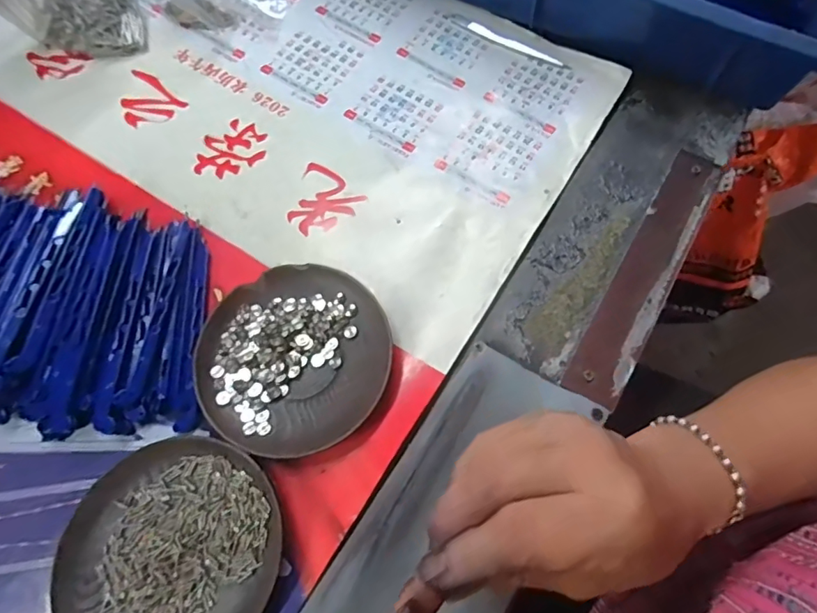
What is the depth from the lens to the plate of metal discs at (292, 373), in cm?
31.5
